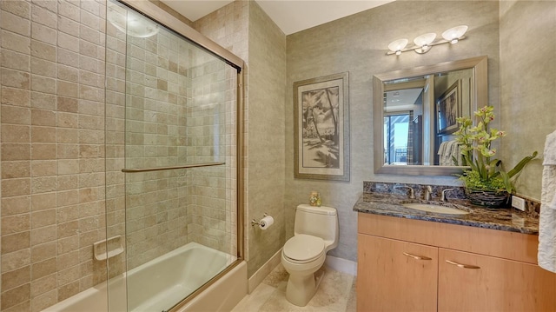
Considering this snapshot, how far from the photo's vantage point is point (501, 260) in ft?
3.36

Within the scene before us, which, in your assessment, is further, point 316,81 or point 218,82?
point 316,81

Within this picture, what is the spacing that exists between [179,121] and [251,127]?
605mm

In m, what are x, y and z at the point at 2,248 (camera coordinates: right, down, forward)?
(-1.37, 0.46, 0.96)

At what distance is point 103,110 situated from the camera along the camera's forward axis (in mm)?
1315

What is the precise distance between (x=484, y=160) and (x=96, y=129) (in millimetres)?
2805

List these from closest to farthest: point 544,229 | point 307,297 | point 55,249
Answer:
point 544,229, point 55,249, point 307,297

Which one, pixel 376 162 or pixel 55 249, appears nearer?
pixel 55 249

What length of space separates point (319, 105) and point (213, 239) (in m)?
1.69

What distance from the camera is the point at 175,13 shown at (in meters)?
1.88

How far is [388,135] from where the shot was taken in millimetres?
1756

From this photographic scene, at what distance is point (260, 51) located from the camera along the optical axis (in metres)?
1.84

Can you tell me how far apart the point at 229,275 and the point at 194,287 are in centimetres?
26

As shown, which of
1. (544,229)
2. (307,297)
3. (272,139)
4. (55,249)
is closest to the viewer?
(544,229)

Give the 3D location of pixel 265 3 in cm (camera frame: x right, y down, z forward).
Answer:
(-11, -139, 177)

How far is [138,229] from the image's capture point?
1455 mm

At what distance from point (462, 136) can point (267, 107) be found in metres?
1.61

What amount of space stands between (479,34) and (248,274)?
271 cm

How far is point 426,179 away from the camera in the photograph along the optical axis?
1.66 meters

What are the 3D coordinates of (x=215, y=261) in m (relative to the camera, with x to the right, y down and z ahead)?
(-0.54, 0.91, 1.67)

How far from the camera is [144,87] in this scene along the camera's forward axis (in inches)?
54.9

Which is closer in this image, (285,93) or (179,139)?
(179,139)

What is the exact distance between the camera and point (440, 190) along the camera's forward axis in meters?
1.59
